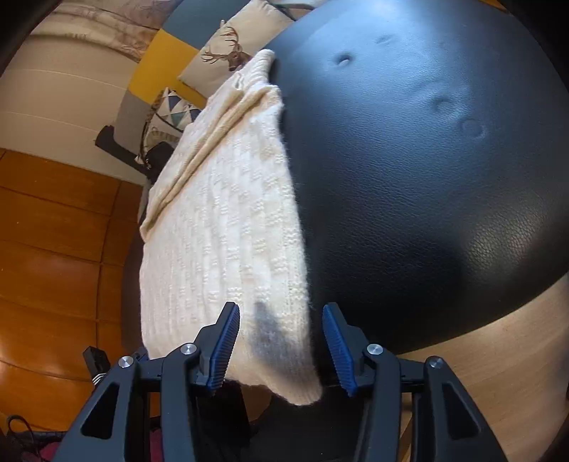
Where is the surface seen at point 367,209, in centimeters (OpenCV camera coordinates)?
(4.9, -2.2, 11.6)

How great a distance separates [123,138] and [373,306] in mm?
1476

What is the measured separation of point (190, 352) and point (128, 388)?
3.0 cm

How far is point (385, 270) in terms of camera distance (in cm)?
10.2

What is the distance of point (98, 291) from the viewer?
1011 millimetres

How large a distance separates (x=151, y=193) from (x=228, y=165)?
39.9cm

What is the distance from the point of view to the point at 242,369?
162mm

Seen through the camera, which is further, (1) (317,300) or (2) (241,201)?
(2) (241,201)

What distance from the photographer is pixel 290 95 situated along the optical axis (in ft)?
0.631

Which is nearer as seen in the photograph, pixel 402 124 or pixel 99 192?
pixel 402 124

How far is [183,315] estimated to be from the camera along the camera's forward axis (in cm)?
24.0

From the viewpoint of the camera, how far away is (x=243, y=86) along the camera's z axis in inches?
9.15

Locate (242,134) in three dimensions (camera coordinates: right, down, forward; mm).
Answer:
(-44, -134, 229)

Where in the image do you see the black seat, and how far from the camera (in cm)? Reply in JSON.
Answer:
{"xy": [427, 178], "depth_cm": 9.2}

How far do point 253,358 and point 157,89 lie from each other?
3.848 feet

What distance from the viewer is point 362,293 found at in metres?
0.109

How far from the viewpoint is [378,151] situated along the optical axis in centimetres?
11.5

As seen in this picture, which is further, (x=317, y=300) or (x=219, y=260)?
(x=219, y=260)
